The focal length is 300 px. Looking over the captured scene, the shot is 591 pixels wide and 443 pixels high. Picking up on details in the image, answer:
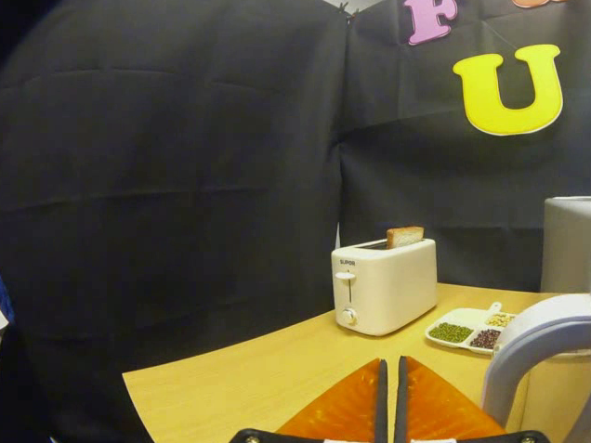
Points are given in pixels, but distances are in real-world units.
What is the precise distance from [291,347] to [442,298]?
1.203ft

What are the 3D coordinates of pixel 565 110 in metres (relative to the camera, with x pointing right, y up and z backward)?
(0.578, 0.323, -0.447)

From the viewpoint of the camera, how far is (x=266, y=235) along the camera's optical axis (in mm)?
873

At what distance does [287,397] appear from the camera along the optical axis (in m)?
0.324

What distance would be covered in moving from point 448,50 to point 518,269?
0.760m

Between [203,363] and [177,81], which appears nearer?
[203,363]

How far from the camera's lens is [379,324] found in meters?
0.456

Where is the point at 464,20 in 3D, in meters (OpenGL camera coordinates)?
(0.438, 0.750, -0.647)

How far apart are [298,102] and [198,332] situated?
0.835m

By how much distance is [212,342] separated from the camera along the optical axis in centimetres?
76.2

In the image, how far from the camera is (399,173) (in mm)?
842

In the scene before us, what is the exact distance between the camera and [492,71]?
0.592 meters

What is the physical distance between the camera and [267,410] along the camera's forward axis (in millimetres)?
301

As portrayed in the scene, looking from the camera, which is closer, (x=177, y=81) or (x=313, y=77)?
(x=177, y=81)

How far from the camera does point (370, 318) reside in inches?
18.16

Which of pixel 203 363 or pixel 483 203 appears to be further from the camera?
pixel 483 203

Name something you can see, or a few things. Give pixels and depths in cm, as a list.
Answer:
- counter [231,387]: 36.6 cm

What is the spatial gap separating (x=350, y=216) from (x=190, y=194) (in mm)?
523
